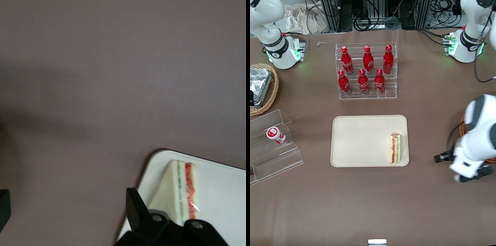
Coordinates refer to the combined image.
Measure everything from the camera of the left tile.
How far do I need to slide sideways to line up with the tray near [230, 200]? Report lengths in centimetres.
Probably 29.7 cm to the right.
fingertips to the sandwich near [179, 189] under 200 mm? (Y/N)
N
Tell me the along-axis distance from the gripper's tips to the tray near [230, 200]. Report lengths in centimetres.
About 22.4 cm, forward only.
